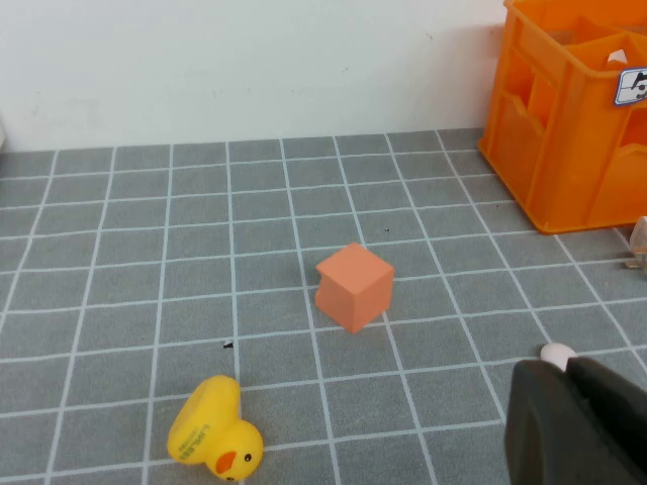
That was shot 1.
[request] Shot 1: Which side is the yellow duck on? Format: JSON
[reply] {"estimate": "left"}
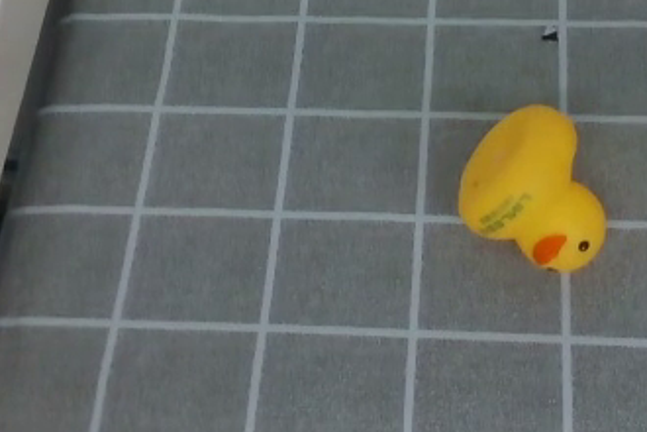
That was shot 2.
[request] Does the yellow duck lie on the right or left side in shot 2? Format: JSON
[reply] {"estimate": "right"}
